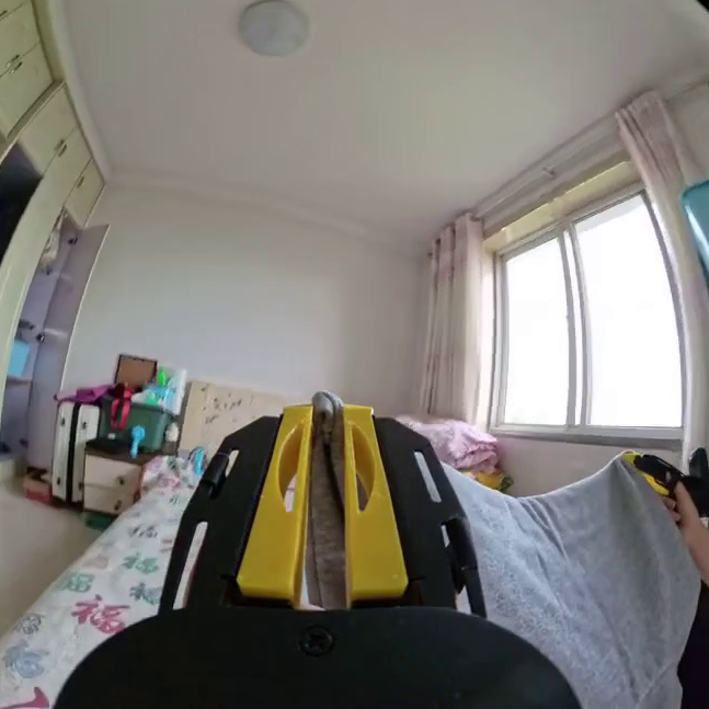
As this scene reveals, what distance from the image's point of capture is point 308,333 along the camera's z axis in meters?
3.109

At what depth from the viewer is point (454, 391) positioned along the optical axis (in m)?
2.684

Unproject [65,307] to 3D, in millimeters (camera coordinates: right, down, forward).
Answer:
(-2895, -609, 2244)

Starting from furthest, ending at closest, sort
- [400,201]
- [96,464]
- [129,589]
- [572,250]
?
[400,201] → [572,250] → [96,464] → [129,589]

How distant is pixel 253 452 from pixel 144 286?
3298 millimetres

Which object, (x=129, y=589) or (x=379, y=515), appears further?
(x=129, y=589)

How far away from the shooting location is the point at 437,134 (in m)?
2.212

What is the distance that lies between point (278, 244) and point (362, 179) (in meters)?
1.093

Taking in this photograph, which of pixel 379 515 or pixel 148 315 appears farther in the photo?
pixel 148 315

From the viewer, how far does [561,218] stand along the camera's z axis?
2280mm

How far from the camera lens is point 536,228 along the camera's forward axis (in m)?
2.570

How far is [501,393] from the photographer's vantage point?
2.634 m

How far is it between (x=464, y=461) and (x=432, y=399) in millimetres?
1049

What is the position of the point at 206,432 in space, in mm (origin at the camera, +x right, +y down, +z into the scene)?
(-1333, 677, 2498)

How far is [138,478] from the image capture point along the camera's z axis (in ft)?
5.684

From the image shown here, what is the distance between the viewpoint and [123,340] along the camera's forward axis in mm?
2427

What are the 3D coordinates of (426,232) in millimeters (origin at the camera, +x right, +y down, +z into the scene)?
(852, -1427, 3451)

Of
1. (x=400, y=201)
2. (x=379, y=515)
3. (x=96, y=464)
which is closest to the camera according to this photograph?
(x=379, y=515)

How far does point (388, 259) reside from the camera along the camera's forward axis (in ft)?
11.802

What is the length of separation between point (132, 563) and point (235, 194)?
3428 mm

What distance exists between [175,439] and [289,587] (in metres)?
2.791

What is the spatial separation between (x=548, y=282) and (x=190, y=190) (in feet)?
12.078

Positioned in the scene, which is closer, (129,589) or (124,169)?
(129,589)
